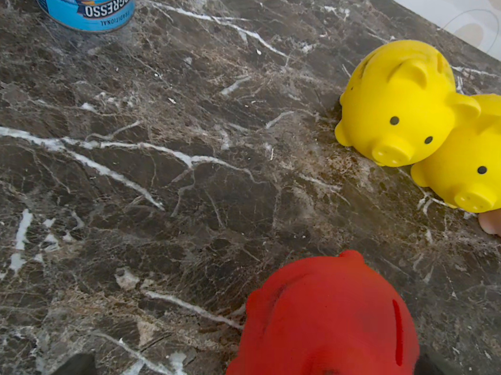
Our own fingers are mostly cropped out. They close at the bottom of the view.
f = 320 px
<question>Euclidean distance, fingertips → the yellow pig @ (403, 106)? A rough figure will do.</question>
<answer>250 mm</answer>
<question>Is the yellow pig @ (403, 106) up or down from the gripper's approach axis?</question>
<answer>up</answer>
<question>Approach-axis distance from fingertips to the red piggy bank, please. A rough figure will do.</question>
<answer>30 mm</answer>
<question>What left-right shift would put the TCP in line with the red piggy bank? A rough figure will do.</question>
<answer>30 mm to the right</answer>
